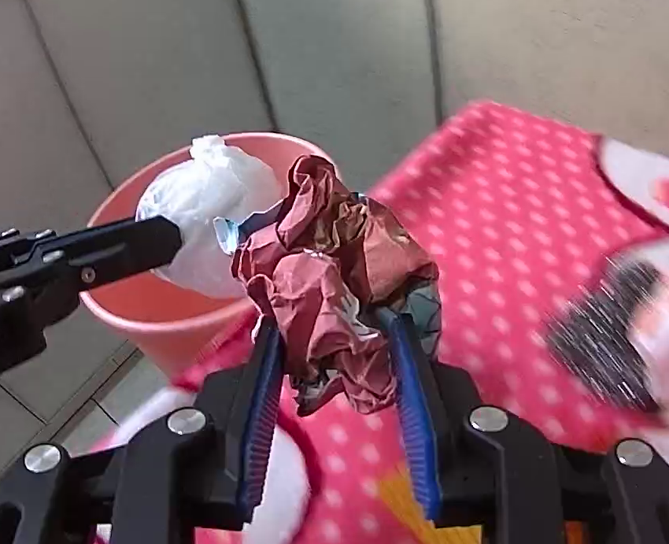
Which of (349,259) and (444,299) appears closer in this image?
(349,259)

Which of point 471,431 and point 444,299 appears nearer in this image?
point 471,431

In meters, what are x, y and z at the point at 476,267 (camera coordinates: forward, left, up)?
(0.274, -0.082, 0.002)

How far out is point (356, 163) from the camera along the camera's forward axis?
88.1 cm

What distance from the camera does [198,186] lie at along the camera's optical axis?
174 mm

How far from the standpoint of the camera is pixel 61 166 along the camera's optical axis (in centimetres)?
61.3

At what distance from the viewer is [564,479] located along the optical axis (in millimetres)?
70

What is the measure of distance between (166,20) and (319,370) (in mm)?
728

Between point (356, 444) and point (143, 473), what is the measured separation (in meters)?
0.163

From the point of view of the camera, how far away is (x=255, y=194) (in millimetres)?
179

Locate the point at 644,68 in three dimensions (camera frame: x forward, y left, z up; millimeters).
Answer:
(448, -367, 228)

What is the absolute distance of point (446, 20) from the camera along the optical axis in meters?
0.569

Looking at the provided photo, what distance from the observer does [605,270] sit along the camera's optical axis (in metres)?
0.250

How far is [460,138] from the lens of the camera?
33.4 centimetres

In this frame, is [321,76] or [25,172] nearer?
[25,172]

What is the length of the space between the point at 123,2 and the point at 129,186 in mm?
384

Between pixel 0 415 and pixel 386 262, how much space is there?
799mm

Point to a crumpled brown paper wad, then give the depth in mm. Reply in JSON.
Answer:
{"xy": [339, 286], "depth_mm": 119}
